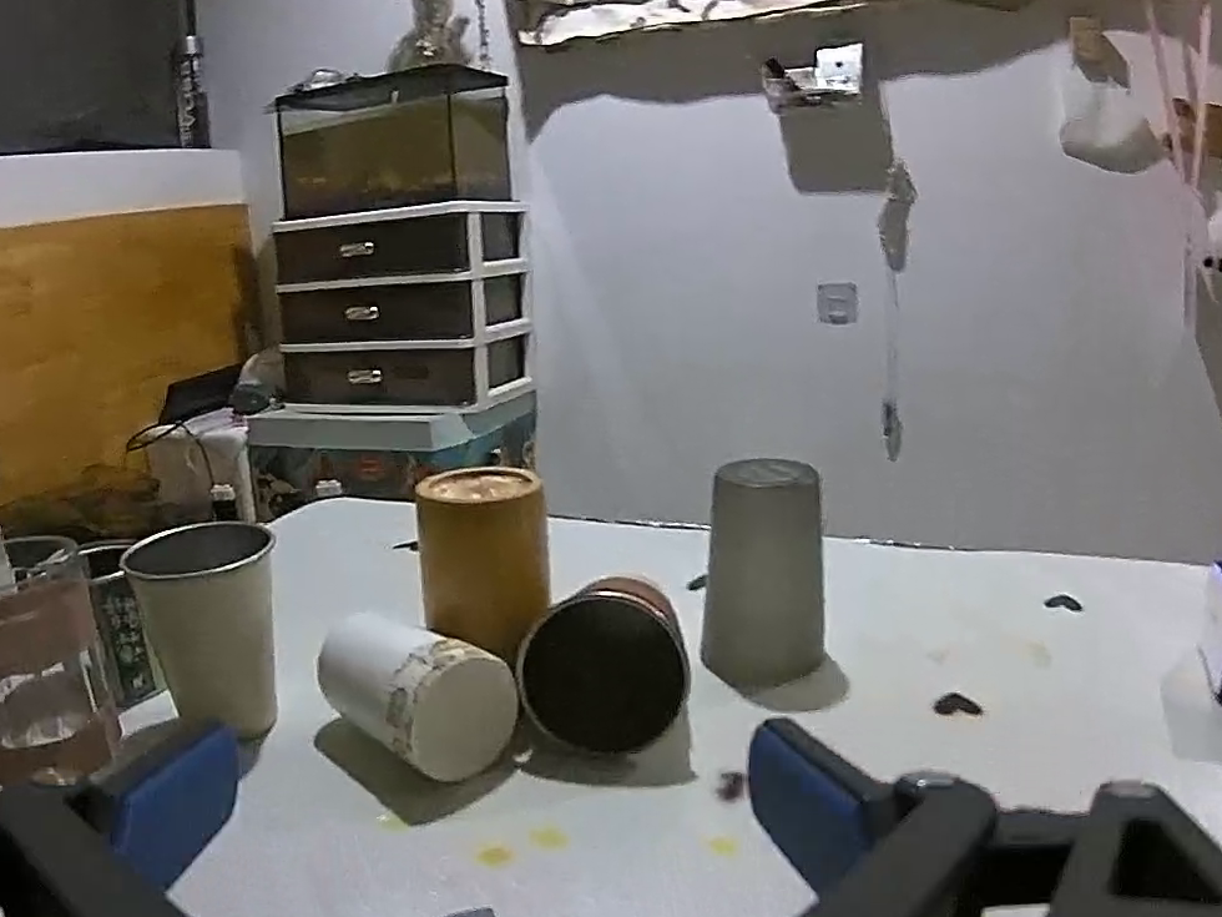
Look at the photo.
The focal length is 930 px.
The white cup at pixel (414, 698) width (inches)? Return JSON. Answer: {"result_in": 2.4}
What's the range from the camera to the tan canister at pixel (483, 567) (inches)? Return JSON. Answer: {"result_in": 18.8}
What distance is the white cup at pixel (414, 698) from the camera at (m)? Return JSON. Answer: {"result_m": 0.412}
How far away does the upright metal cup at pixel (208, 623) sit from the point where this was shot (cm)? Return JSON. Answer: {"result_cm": 45.2}
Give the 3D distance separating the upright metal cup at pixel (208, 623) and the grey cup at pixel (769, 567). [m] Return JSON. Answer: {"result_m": 0.299}
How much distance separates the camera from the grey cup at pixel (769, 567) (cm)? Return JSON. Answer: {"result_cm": 49.3}
